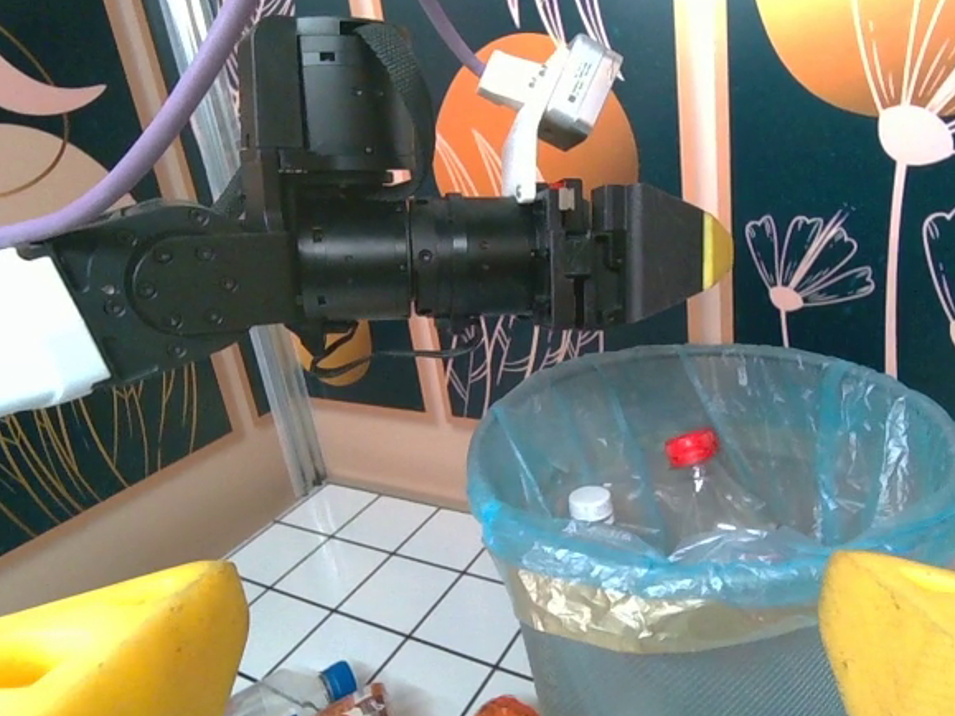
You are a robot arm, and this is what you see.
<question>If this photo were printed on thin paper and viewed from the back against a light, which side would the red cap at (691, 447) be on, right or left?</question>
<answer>left</answer>
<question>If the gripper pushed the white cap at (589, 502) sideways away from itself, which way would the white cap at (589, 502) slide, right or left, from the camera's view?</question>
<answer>right</answer>
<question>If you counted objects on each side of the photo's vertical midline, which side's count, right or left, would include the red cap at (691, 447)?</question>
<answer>right</answer>
